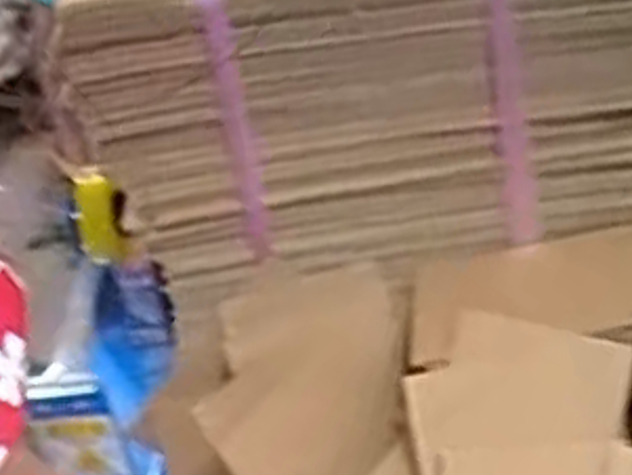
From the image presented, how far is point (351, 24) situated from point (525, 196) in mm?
131

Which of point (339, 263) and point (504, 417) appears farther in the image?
point (339, 263)

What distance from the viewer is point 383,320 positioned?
24.77 inches

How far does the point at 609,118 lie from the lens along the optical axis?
2.016 ft

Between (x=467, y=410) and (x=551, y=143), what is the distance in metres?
0.160

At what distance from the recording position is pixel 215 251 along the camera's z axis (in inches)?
24.78

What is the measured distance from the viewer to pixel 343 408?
0.618 metres

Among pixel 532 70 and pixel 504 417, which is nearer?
pixel 504 417

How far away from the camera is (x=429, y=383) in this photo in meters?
0.560

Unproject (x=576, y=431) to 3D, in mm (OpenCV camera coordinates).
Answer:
(115, 86, 533)

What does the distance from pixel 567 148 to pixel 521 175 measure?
0.170ft

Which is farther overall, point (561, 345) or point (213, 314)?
point (213, 314)

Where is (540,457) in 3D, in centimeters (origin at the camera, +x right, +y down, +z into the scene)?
(9.9, 9.7, 53.3)

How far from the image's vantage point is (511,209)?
611 millimetres

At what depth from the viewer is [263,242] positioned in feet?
2.016

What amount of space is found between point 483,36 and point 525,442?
0.601 feet

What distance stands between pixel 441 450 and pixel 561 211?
6.68 inches

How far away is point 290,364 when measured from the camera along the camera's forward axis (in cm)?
61.9

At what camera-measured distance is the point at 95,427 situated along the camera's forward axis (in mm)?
624

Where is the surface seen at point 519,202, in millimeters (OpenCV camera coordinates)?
(103, -17, 608)

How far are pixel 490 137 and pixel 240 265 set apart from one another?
144mm
